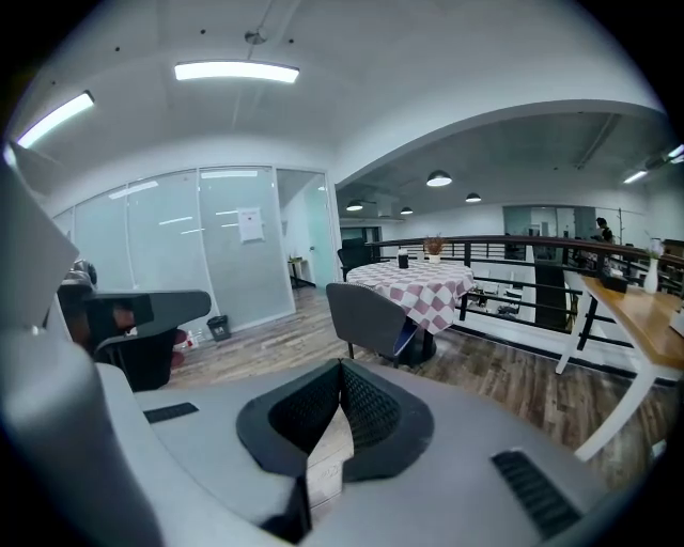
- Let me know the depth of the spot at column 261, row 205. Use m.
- The spot at column 261, row 205 sits about 2.08m away.
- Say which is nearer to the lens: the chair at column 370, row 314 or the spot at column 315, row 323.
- Going with the chair at column 370, row 314.
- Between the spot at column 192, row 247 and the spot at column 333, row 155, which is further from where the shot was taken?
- The spot at column 333, row 155 is the farther one.
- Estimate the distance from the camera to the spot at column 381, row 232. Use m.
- That's 6.77m.
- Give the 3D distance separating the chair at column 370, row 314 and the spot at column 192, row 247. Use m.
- approx 2.31m
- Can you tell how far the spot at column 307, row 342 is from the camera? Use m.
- About 1.70m from the camera.
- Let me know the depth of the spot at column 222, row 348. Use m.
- That's 1.62m.
